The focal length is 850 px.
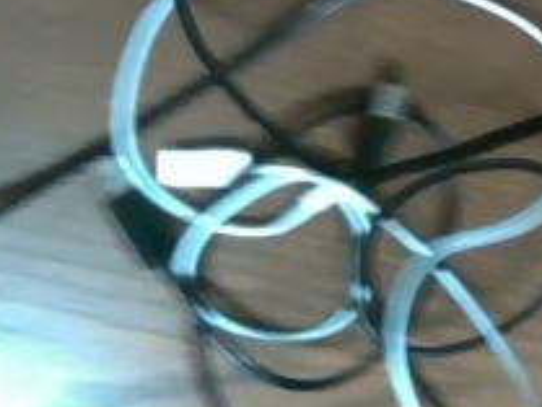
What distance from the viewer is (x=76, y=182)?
0.295 m

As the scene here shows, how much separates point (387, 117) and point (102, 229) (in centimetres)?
11.1

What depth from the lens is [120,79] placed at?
0.293 meters

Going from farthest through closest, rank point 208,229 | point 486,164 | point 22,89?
point 486,164, point 208,229, point 22,89

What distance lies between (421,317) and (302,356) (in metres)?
0.052

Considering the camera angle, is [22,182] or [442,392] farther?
[442,392]

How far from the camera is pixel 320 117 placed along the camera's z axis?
0.312 metres

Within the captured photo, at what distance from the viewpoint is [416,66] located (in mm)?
318

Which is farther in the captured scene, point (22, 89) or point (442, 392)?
point (442, 392)

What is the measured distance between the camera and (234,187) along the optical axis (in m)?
0.308

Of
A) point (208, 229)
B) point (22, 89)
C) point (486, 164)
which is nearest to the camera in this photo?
point (22, 89)

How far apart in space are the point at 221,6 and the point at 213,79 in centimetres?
2.5

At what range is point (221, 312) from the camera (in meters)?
0.316

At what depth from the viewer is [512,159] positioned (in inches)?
13.22

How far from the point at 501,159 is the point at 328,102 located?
0.256 ft

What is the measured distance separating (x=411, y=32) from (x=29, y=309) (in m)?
0.168

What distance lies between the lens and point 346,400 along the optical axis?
335mm

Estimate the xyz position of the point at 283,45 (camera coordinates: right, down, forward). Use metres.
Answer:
(0.006, -0.056, 0.304)

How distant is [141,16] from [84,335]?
11.1 centimetres

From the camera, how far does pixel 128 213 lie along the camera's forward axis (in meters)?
0.301

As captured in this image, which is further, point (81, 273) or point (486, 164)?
point (486, 164)

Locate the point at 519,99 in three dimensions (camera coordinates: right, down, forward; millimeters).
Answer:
(101, -42, 332)

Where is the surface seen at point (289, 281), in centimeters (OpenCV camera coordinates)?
(0.8, 2.9, 32.0)
